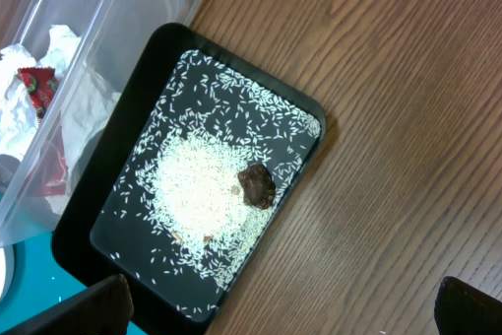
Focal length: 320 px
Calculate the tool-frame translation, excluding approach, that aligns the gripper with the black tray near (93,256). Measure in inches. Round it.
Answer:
Left 8 in, down 6 in.
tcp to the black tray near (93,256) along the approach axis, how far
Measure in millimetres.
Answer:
211 mm.
